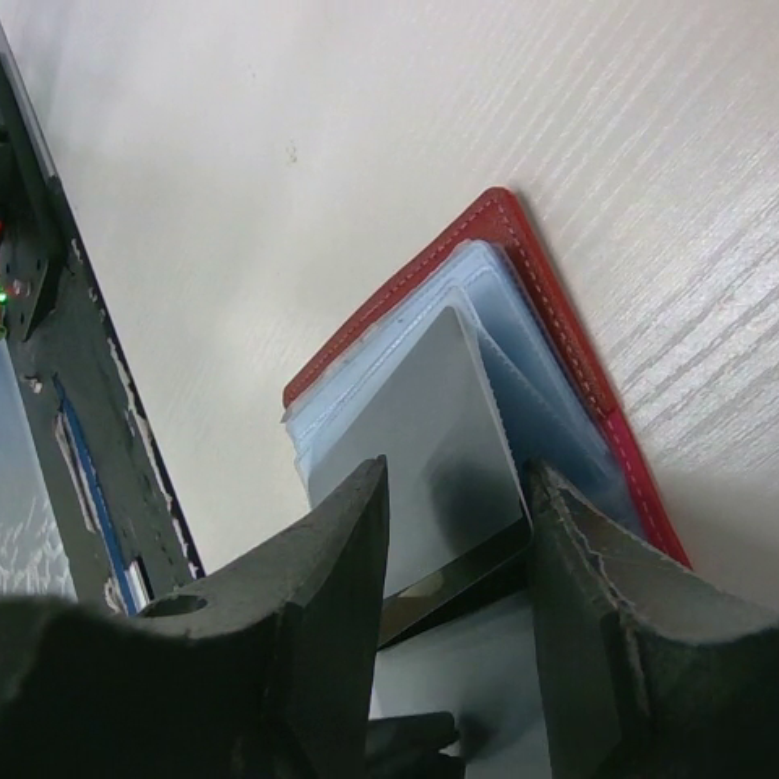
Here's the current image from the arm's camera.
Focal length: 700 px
<question>Is the red card holder near x=492, y=223 on the gripper's line, within 1.5 centimeters?</question>
<answer>No.</answer>
<question>Would the red card holder near x=492, y=223 remain out ahead of the end effector after it moves 10 centimeters forward?</question>
<answer>No.</answer>
